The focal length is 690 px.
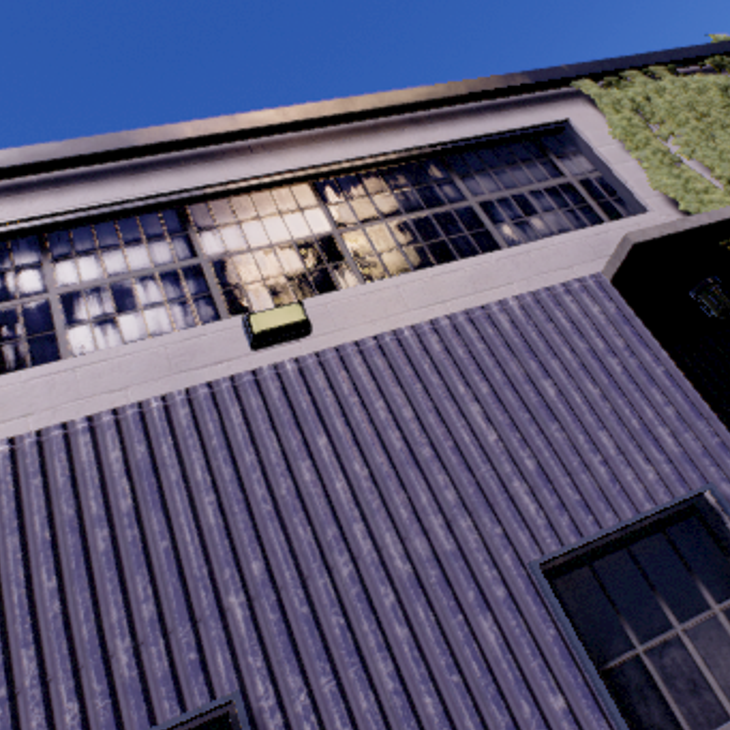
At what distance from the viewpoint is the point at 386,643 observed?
13.9 feet

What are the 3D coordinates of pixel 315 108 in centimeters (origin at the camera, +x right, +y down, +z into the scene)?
(-50, -260, 663)

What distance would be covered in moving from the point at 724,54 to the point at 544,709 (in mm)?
8099

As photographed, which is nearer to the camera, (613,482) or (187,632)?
(187,632)

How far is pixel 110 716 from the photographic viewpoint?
384cm

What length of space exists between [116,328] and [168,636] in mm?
2337

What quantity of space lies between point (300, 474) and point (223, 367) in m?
1.01

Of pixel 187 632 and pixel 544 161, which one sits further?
pixel 544 161

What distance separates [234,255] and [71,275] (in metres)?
1.33

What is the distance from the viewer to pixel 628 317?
5.88 m

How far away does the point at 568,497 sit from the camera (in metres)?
4.91

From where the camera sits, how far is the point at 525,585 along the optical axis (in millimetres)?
4533

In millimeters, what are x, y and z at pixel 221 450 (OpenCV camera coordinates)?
(-979, 555, 4721)

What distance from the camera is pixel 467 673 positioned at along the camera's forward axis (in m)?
4.21

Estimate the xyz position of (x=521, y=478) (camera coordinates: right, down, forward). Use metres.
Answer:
(1.09, 0.76, 4.93)

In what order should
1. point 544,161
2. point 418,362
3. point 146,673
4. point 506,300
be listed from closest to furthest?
1. point 146,673
2. point 418,362
3. point 506,300
4. point 544,161

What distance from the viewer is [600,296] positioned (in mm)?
5974

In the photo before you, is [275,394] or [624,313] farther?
[624,313]

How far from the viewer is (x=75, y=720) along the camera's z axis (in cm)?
381

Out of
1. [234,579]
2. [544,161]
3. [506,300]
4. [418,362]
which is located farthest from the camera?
[544,161]

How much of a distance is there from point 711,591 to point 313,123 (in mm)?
5194

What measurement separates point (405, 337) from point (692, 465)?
231 cm

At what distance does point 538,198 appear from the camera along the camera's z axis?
679cm
